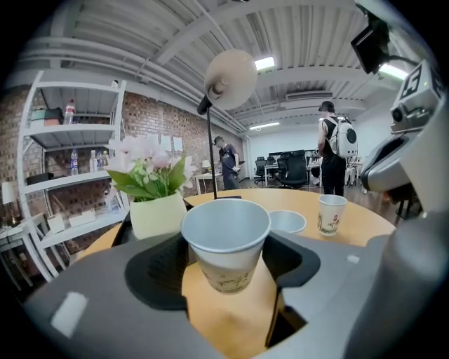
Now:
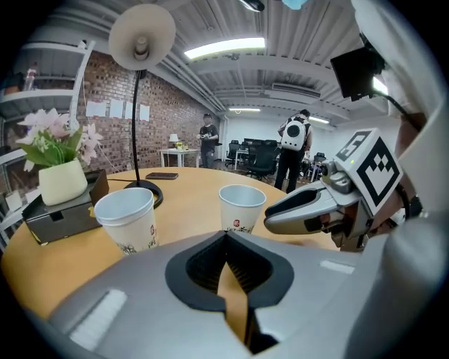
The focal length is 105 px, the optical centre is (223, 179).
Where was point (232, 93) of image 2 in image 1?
[250, 113]
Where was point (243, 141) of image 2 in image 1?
[268, 157]
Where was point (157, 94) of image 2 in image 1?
[186, 126]
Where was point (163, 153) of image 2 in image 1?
[198, 179]
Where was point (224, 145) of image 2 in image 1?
[249, 163]
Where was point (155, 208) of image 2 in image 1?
hidden
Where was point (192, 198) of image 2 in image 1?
hidden
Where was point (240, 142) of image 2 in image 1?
[265, 158]
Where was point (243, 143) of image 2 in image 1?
[268, 158]
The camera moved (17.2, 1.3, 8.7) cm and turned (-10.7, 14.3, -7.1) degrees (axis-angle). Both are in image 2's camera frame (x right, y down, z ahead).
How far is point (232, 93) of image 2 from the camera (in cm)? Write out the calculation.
Same point in image 1: (250, 113)
Lens distortion: too large to triangulate
Depth: about 293.7 cm
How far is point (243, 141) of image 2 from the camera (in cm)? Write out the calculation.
Same point in image 1: (268, 157)
Lens distortion: small
With the camera's turn undone = (268, 157) rotated by (10.7, -14.3, 7.1) degrees = (244, 142)
Shift in x = 244 - 243 = 1 px, too small to triangulate
Depth: about 473.1 cm
